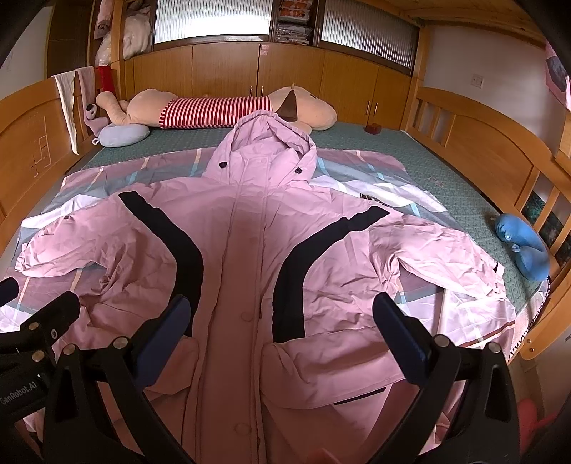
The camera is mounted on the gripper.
Need the farther of pixel (147,114) and pixel (373,85) from the camera.
Answer: Pixel (373,85)
Which of pixel (210,356) or the green mattress at (445,167) is the shorter distance from the camera?
Answer: Pixel (210,356)
Need to know the nearer one: pixel (303,224) or pixel (307,52).
Answer: Pixel (303,224)
Judging from the image, how far is the green mattress at (445,167) from pixel (307,52)?
Answer: 100.0cm
